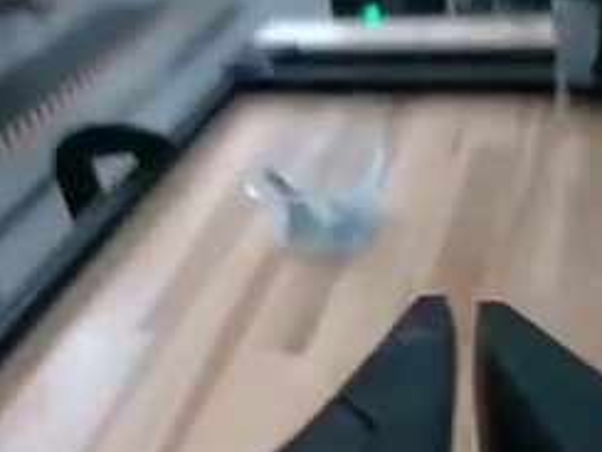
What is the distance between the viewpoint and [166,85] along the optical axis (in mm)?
3166

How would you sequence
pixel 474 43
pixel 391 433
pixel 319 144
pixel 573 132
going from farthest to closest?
pixel 474 43 → pixel 319 144 → pixel 573 132 → pixel 391 433

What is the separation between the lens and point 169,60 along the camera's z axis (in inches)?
132.06

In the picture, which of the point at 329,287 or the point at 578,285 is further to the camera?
the point at 329,287

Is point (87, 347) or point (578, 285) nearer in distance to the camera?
point (578, 285)

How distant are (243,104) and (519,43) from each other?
27.2 cm

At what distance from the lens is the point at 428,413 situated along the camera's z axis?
0.072m

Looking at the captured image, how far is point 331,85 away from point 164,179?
189 millimetres

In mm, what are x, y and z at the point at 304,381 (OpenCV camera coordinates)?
(3, 87, 454)

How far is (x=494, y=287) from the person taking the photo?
0.486 meters

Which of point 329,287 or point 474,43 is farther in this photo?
point 474,43

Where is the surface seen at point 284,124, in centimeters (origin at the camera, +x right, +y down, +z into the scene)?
(-1.3, -9.1, 72.4)

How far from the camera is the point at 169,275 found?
56.4 centimetres

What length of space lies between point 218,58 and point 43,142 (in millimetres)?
796

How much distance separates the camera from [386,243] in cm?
54.7

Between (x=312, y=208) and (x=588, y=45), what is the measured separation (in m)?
0.320

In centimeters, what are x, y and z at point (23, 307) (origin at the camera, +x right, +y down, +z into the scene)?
(-17.7, 5.2, 54.2)

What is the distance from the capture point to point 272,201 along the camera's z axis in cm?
55.4

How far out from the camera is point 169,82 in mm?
3185

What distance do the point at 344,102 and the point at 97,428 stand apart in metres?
0.395

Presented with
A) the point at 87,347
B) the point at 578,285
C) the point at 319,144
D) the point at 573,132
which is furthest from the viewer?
the point at 319,144

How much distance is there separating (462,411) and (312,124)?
0.369m

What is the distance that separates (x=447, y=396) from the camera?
0.253 ft
